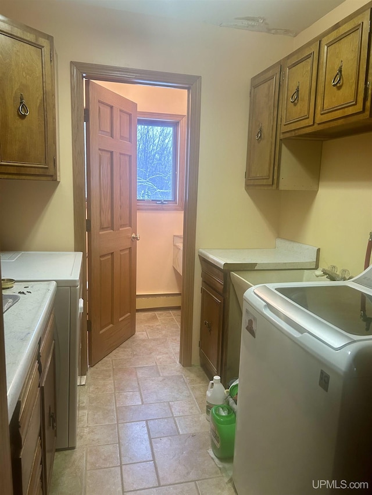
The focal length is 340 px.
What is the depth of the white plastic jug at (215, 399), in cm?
200.2
